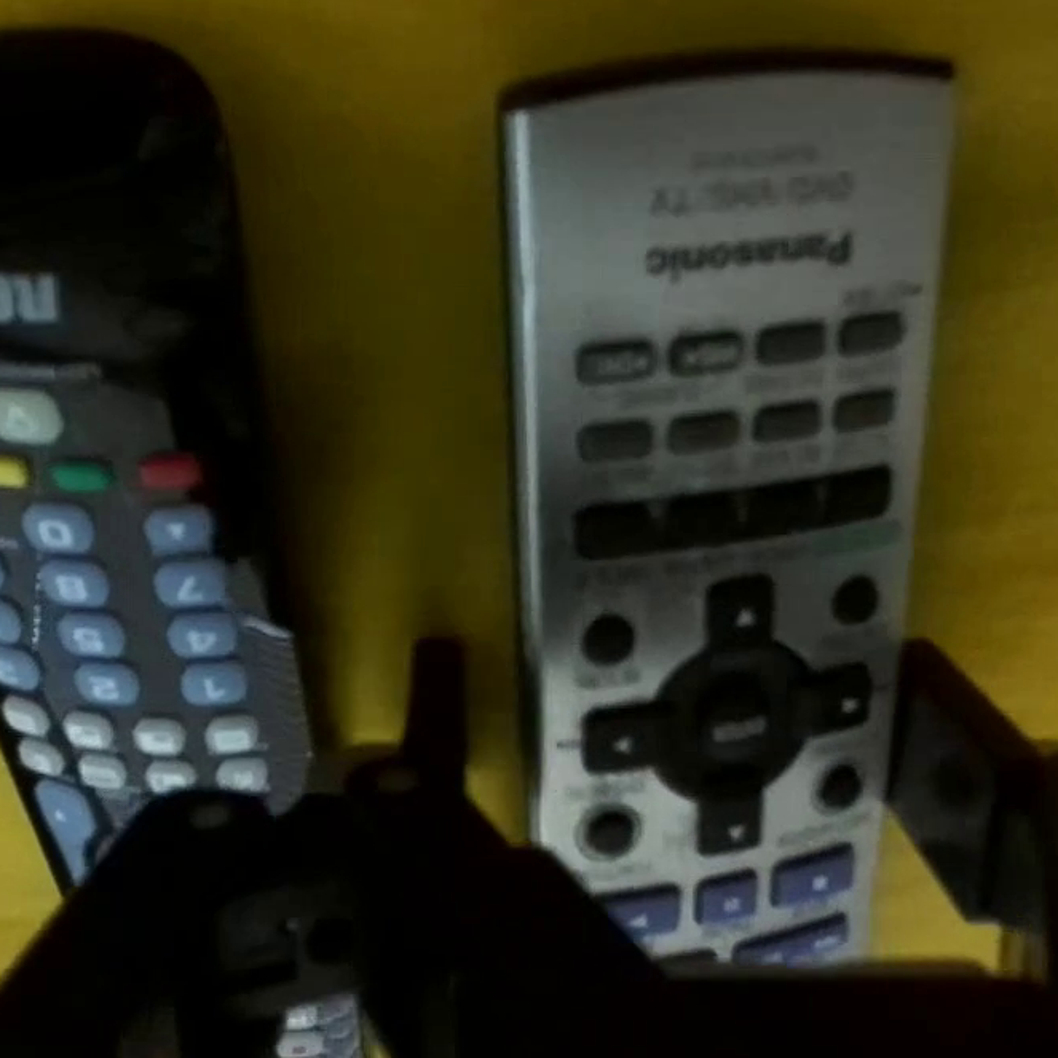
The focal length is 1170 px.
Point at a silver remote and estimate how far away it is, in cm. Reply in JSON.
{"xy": [720, 182], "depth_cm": 12.5}
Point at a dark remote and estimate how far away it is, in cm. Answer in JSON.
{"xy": [32, 238], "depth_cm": 12.4}
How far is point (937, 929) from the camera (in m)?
0.21
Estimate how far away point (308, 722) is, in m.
0.16
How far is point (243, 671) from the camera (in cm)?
15.4
